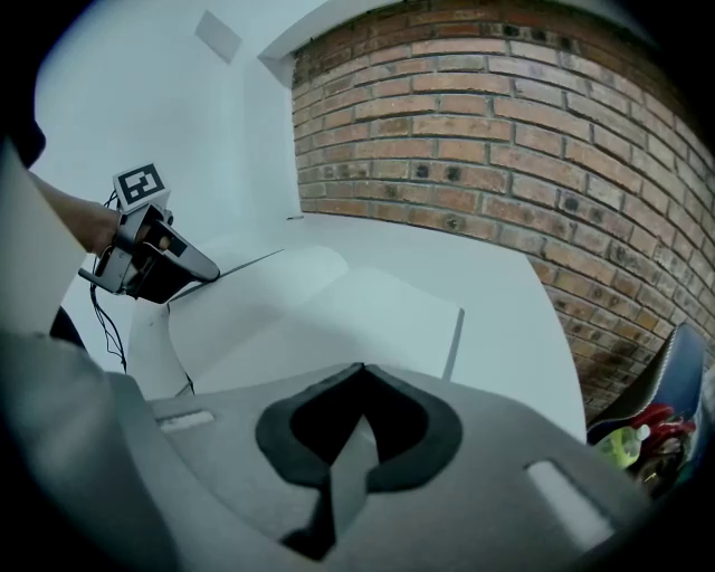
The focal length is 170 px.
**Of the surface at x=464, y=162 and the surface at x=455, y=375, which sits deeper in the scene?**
the surface at x=464, y=162

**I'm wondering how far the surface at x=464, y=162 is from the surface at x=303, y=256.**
around 41.6 cm

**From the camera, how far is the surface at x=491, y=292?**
around 19.6 cm

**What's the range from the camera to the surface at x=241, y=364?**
around 11.6 cm

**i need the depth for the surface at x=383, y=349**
around 13.4 cm

